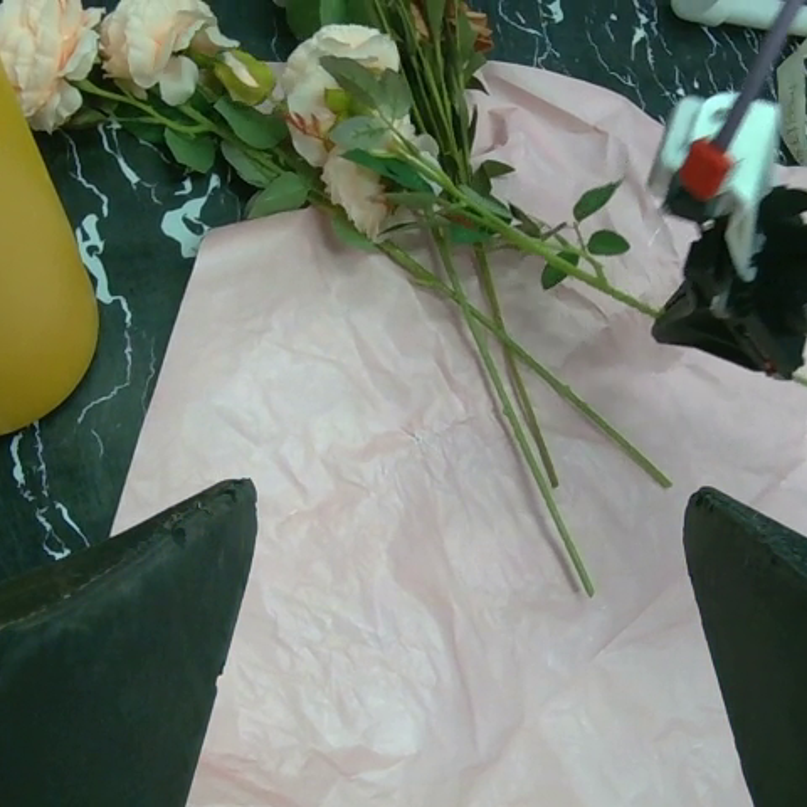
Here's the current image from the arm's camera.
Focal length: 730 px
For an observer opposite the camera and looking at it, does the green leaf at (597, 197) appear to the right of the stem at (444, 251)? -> No
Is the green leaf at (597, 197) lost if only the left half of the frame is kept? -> Yes
